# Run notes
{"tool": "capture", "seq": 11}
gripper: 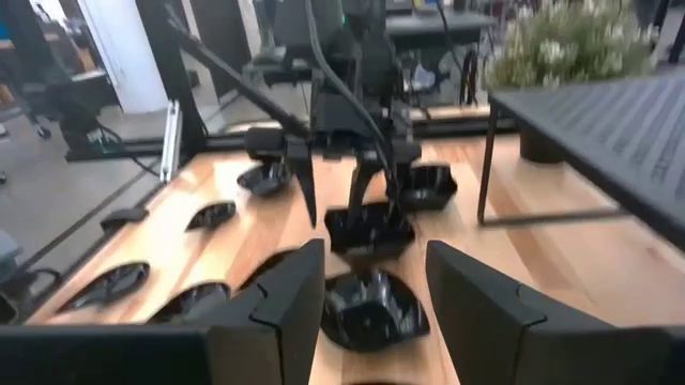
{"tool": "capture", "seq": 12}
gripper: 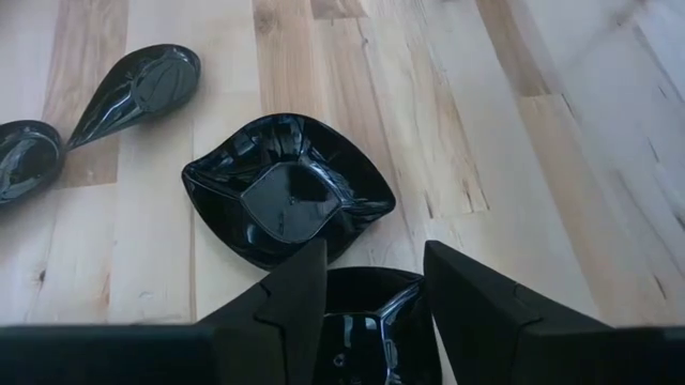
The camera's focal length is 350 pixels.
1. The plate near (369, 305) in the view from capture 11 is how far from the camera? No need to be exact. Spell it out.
twenty-nine centimetres
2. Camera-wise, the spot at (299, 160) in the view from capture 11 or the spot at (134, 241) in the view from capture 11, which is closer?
the spot at (299, 160) in the view from capture 11
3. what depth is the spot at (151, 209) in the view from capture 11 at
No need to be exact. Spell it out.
fifty-three centimetres
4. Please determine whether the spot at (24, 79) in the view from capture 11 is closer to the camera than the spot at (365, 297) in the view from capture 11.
no
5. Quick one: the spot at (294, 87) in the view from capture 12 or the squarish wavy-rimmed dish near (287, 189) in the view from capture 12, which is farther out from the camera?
the spot at (294, 87) in the view from capture 12
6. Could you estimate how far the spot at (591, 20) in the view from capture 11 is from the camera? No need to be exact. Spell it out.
forty-one centimetres
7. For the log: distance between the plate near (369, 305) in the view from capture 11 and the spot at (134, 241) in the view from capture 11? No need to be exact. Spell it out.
thirty-four centimetres
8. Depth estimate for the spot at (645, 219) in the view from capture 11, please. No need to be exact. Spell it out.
sixteen centimetres
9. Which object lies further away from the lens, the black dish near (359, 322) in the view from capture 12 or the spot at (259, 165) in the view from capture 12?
the spot at (259, 165) in the view from capture 12
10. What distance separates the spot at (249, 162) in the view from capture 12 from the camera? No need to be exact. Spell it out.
nineteen centimetres
